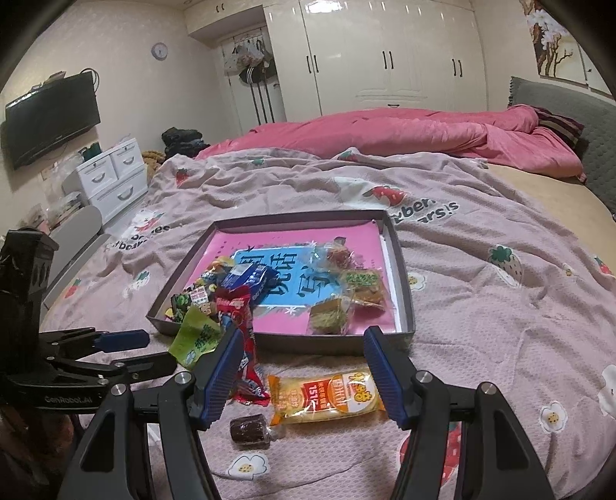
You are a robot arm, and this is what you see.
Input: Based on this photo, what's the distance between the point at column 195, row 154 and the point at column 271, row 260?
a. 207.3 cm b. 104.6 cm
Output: a
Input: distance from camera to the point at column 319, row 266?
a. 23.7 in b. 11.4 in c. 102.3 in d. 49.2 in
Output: b
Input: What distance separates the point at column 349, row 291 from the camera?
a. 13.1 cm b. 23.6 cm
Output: b
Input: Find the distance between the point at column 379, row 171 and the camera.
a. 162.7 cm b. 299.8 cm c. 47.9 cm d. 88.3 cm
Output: c
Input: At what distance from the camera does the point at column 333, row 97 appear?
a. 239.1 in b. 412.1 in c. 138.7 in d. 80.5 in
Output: d
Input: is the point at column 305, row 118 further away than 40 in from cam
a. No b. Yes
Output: b
